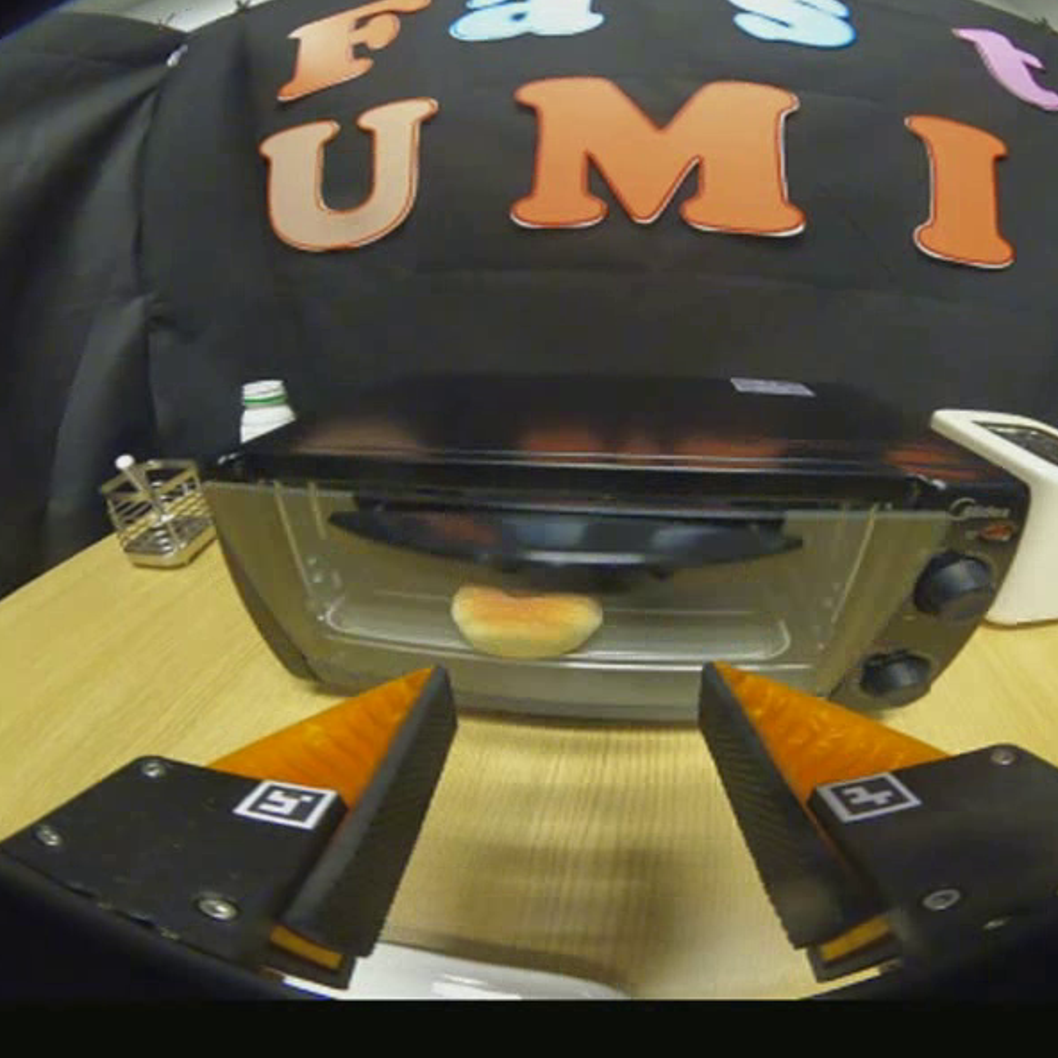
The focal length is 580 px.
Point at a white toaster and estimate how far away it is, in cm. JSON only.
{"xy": [1057, 526], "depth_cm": 29.2}
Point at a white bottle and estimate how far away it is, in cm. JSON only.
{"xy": [267, 410], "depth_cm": 45.3}
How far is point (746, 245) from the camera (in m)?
0.66
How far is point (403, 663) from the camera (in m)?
0.29
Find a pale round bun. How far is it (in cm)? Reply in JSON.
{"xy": [526, 619], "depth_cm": 26.5}
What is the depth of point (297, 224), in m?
0.71
